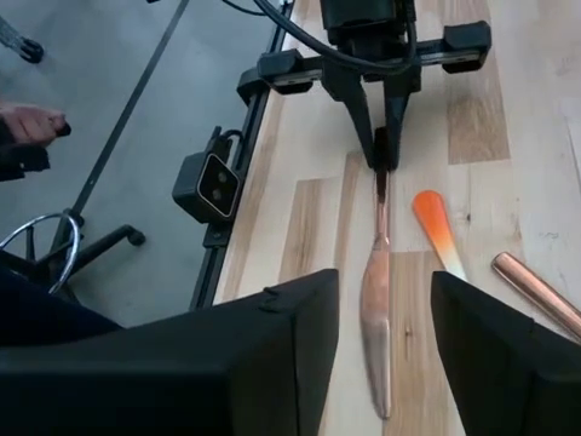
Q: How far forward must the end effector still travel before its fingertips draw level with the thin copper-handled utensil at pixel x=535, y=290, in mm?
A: ~118 millimetres
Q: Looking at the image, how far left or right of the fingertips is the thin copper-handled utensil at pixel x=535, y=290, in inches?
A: Right by 4.1 inches
